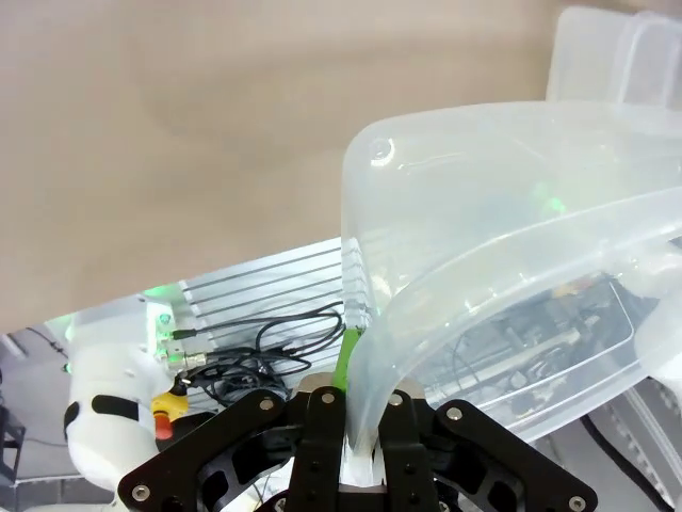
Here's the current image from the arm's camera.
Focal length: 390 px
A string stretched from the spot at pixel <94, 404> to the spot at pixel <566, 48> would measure 61.4 centimetres.
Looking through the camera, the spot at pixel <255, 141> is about 27.2 centimetres away.
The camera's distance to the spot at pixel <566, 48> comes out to 28.8 centimetres.
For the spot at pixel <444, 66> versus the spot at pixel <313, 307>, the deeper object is the spot at pixel <313, 307>.
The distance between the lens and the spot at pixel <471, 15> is 25.0 centimetres.
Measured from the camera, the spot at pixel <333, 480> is 8.1 centimetres away.
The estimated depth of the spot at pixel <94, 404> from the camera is 34.5 centimetres.
